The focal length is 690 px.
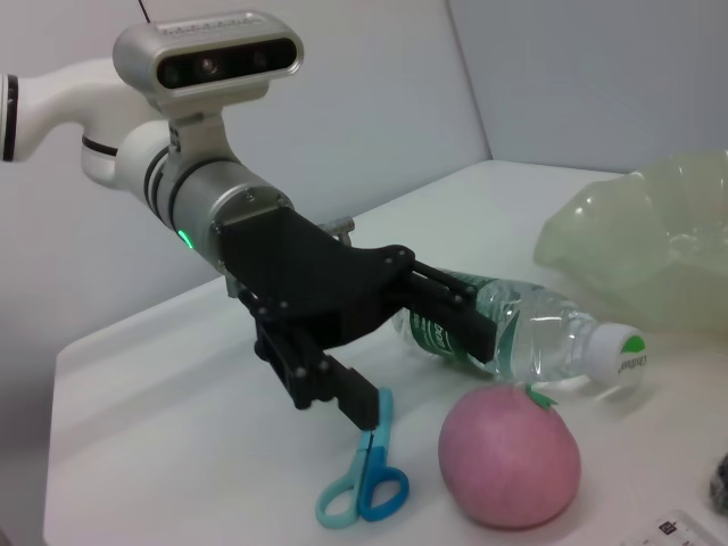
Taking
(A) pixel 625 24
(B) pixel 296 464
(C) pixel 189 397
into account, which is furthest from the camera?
(A) pixel 625 24

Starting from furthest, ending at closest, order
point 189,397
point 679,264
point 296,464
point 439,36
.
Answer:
point 439,36 → point 189,397 → point 296,464 → point 679,264

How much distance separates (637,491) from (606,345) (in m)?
0.076

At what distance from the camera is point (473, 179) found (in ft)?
2.881

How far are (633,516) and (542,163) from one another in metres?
0.593

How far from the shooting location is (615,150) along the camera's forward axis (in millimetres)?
716

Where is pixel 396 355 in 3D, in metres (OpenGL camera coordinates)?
(0.018, -0.060, -0.509)

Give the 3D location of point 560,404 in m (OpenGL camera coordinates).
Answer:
(0.107, -0.074, -0.394)

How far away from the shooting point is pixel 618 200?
0.525 meters

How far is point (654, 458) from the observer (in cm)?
33.2

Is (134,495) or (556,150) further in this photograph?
(556,150)

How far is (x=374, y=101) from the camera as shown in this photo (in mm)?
884

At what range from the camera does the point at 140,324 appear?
76.4cm

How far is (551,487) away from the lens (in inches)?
11.63

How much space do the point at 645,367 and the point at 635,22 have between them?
1.195 feet

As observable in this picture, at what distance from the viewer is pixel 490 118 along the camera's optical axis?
895 mm

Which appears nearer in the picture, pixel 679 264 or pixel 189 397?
pixel 679 264

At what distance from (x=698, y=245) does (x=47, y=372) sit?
692 mm

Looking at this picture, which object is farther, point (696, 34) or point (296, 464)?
point (696, 34)

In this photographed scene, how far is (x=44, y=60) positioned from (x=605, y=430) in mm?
679

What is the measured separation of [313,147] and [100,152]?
0.446 meters

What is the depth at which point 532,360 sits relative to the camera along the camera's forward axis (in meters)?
0.392

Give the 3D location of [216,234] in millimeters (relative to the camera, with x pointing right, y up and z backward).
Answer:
(-81, 21, -359)
